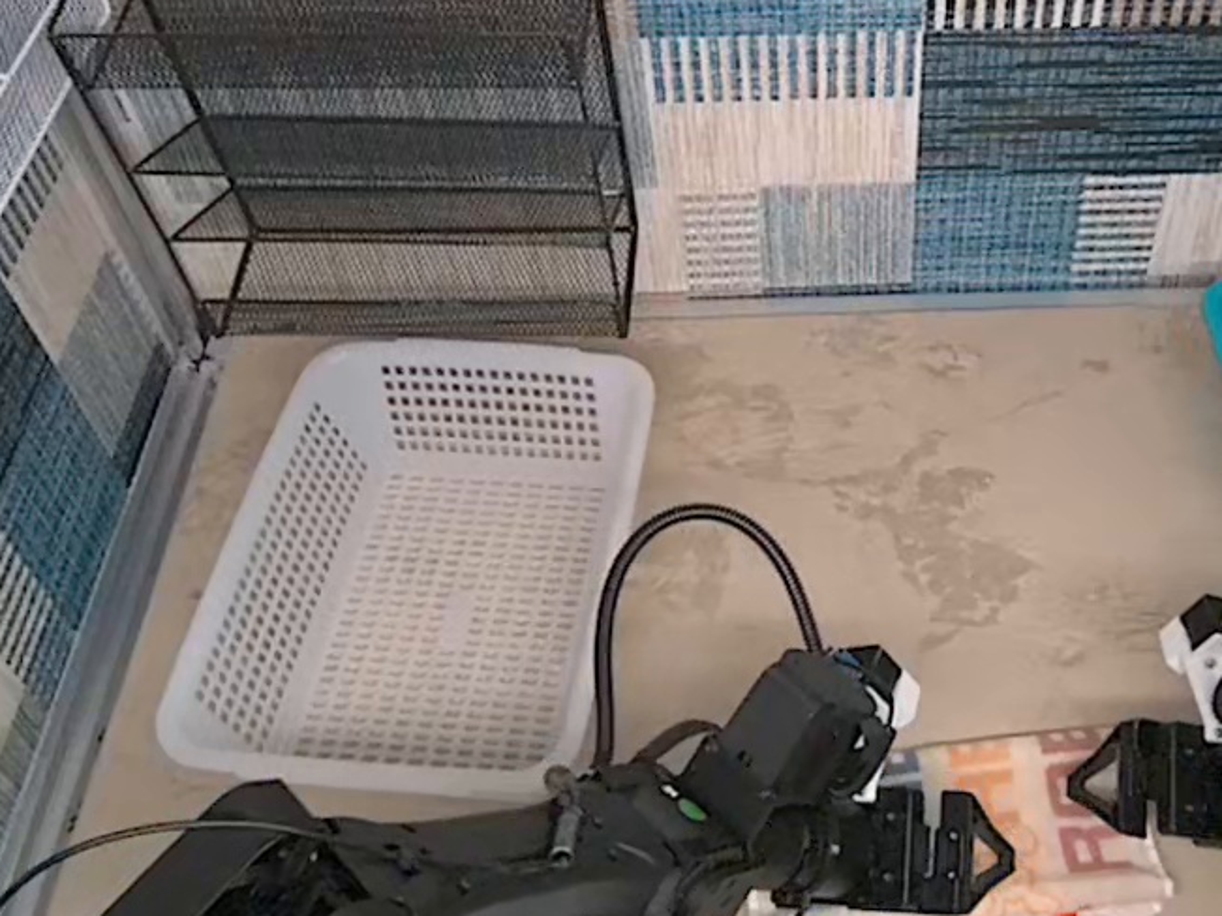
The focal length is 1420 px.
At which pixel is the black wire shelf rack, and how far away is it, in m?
(338, 121), 1.119 m
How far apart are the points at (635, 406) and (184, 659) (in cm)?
34.1
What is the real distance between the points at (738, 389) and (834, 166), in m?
0.200
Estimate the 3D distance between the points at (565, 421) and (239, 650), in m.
0.282
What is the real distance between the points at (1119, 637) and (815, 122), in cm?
46.5
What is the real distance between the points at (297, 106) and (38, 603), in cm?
41.8
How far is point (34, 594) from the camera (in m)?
1.031
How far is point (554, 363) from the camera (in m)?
1.054
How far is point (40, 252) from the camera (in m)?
1.047
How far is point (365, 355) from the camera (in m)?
1.061
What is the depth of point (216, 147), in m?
1.100
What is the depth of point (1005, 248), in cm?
123.5
